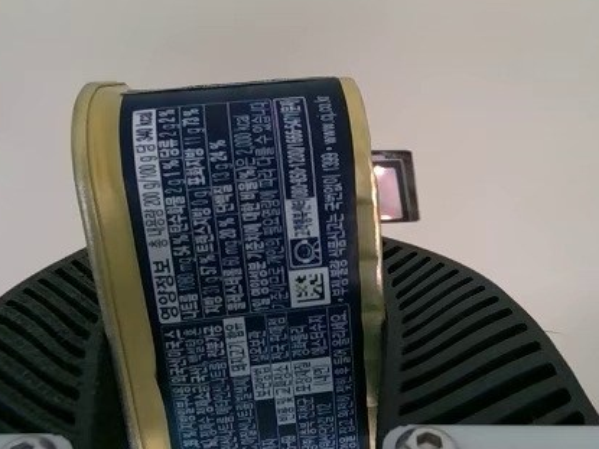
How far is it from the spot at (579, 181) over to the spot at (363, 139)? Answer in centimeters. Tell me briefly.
Around 41.5 centimeters, point to point.
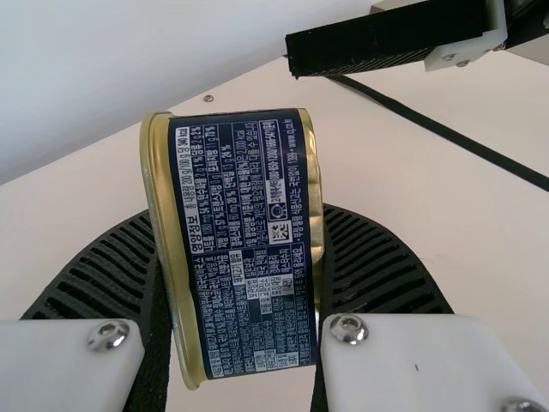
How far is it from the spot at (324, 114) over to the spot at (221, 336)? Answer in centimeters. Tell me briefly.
Around 38.4 centimeters, point to point.
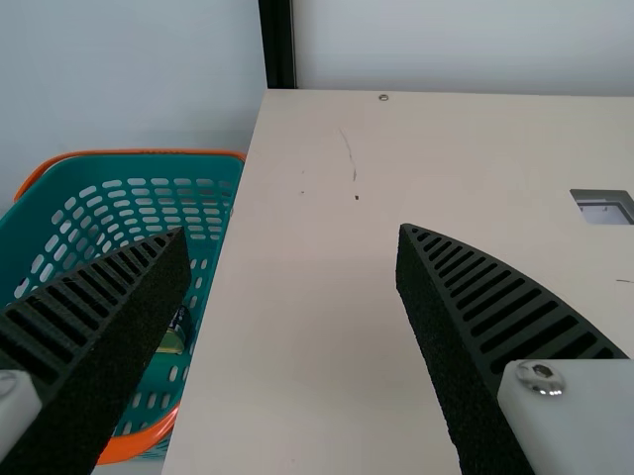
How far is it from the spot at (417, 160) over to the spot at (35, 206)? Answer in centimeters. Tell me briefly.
Around 46.3 centimeters, point to point.
